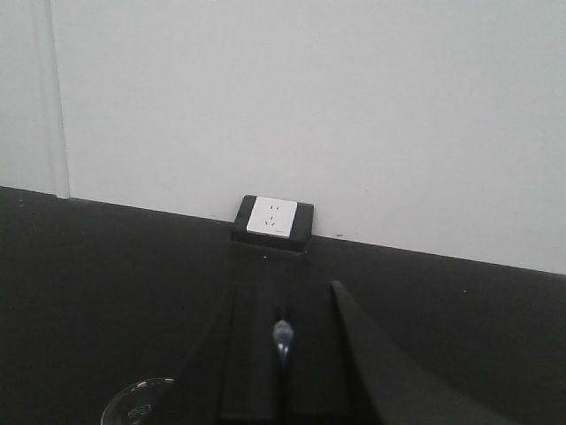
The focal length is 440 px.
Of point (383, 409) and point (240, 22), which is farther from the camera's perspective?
point (240, 22)

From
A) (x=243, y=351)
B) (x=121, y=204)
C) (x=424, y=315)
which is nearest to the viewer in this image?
(x=243, y=351)

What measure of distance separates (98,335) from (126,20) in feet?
1.936

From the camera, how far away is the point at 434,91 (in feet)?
2.507

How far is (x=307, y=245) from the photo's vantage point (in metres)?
0.847

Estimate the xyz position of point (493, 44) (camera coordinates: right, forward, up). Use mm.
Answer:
(347, 722, 254)

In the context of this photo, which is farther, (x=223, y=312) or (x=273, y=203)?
(x=273, y=203)

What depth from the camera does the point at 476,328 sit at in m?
0.642

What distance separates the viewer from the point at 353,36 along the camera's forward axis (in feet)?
2.506

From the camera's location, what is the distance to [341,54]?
777mm

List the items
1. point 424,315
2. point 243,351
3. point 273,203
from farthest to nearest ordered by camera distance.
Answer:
point 273,203 → point 424,315 → point 243,351

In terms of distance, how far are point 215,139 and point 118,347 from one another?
461mm

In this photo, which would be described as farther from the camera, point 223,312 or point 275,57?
point 275,57

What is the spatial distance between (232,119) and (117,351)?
0.483 meters

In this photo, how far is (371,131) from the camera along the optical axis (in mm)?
810

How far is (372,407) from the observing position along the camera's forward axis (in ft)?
0.212

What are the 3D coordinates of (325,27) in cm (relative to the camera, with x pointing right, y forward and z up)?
(7.7, 76.8, 30.2)

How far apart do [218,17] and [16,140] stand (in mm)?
552

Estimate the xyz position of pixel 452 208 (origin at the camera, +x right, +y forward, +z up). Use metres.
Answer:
(0.321, 0.825, -0.018)

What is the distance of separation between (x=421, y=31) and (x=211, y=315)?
570 millimetres

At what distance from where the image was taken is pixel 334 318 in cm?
9.7

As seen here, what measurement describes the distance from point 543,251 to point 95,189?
92.5 cm

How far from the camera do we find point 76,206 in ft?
3.147
